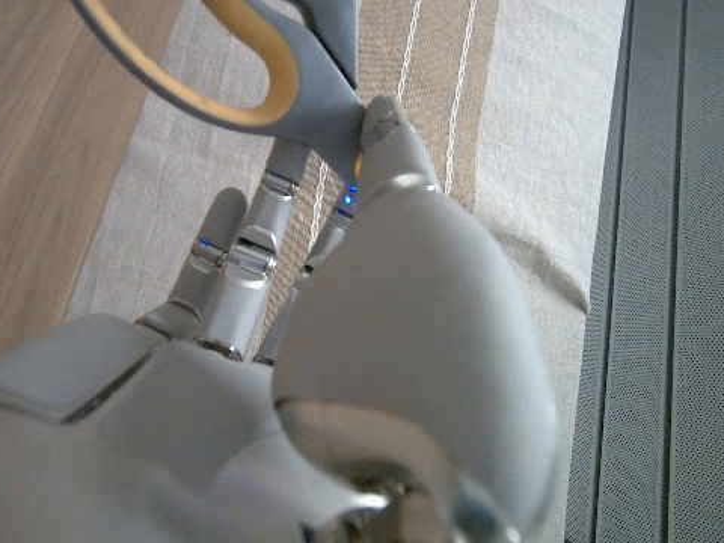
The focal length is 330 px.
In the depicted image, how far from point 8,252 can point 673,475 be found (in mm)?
1553

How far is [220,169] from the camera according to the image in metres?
0.492

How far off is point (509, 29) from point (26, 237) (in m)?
0.836

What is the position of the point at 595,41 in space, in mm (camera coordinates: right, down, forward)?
(468, -433, 769)

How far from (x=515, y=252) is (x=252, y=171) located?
468 mm

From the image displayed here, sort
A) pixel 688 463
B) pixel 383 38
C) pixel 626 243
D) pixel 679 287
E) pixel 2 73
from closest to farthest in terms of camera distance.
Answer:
pixel 2 73 → pixel 383 38 → pixel 688 463 → pixel 679 287 → pixel 626 243

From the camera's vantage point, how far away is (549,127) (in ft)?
2.308

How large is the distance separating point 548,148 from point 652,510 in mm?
1074

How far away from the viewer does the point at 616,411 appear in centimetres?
123.2

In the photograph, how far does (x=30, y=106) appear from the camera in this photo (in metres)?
0.265

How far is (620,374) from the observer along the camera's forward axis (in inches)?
49.26

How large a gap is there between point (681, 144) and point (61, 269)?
1775mm

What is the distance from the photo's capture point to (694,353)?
1107mm

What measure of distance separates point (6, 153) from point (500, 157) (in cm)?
68.7

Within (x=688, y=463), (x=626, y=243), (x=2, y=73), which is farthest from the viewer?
(x=626, y=243)

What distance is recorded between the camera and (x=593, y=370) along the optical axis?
4.362 ft

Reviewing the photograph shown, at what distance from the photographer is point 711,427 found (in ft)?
3.390

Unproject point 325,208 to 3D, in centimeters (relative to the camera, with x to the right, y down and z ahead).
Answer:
(-6.2, -9.2, 53.7)

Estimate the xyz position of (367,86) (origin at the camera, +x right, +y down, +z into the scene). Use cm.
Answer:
(0.5, -29.1, 59.0)

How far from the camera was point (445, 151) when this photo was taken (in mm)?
617

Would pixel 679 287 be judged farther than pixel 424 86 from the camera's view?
Yes

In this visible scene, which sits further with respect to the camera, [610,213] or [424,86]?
[610,213]

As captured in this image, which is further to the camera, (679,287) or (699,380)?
(679,287)
